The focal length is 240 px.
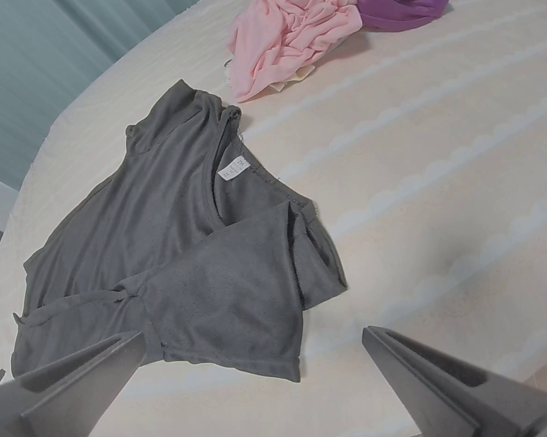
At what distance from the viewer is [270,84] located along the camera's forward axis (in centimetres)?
28.1

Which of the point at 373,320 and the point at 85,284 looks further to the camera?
the point at 85,284

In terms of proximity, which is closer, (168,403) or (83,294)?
(168,403)

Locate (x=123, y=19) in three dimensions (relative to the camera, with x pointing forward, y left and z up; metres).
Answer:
(0.951, 0.826, 1.148)

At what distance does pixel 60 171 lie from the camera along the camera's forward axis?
21.13 inches

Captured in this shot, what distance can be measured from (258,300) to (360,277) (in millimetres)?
78

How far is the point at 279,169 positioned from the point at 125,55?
1229 mm

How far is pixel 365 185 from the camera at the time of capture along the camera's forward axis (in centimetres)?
20.1

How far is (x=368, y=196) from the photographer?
0.640ft

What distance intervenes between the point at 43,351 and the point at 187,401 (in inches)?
11.37

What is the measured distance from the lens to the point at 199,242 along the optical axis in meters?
0.22

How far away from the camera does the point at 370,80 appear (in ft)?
0.82

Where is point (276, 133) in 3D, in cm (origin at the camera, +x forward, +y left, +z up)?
(26.5, -0.4, 9.7)

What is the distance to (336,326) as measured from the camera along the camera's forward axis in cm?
16.1

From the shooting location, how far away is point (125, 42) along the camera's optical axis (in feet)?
3.49

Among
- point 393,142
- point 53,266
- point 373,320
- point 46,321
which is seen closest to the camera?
point 373,320

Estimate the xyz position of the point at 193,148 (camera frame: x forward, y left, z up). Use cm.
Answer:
(29.8, 10.4, 9.3)

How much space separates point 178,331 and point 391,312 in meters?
0.16

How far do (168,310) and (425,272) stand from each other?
208mm

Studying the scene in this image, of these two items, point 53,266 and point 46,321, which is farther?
point 53,266

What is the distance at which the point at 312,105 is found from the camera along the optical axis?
0.26m

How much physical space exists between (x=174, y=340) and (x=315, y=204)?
6.60 inches

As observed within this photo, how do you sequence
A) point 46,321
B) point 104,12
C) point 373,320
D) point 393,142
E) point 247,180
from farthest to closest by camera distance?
point 104,12, point 46,321, point 247,180, point 393,142, point 373,320
